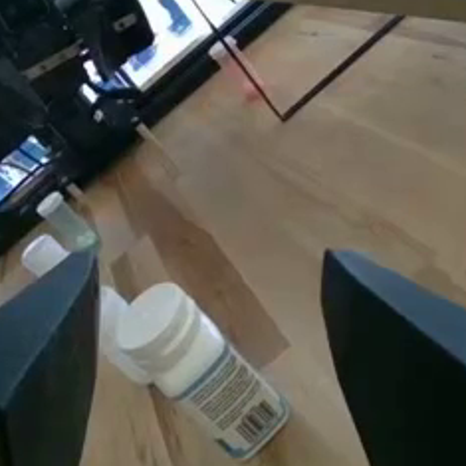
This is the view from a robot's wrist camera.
To stop the white cap seen at x=52, y=203 from being pushed sideways into the small bottle seen at x=171, y=340, which side of the white cap seen at x=52, y=203 should a stopper go on, left or right, as the camera sees it?
a: right b: left
=> a
If someone looked at this image through the back of the sheet, on which side of the small bottle seen at x=171, y=340 would they see the white cap seen at x=52, y=203, left or right?
a: left b: right
=> b
Suppose one were moved onto the camera's line of sight to the other, both keeping their distances. Which of the small bottle seen at x=171, y=340 or the white cap seen at x=52, y=203 would do the blocking?
a: the small bottle b: the white cap
=> a
Would `dist(the small bottle seen at x=171, y=340) < dist(the white cap seen at x=52, y=203)` evaluate to true, with dist measured from the camera?
a: yes b: no
=> a
